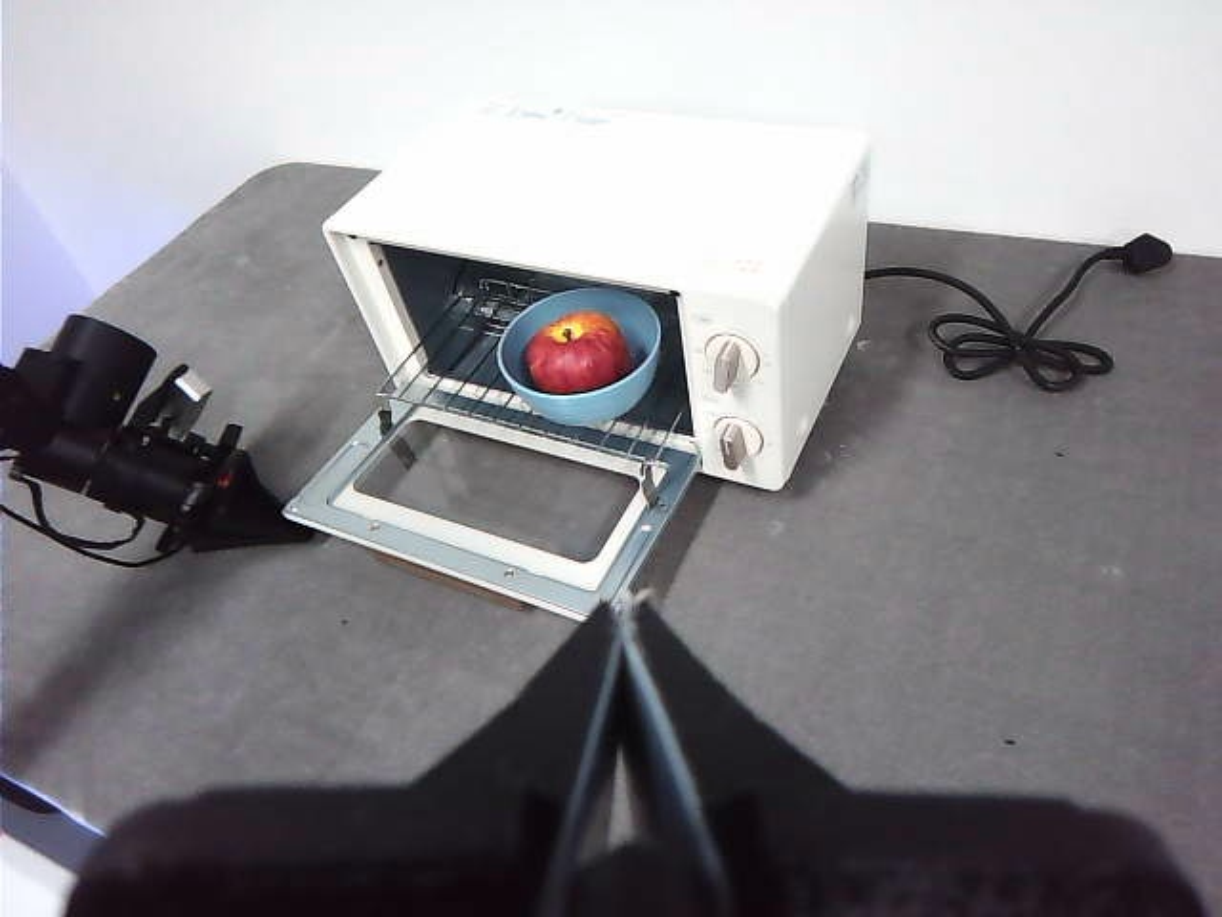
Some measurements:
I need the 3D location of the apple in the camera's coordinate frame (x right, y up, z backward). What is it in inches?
(-1.3, 2.8, -23.3)

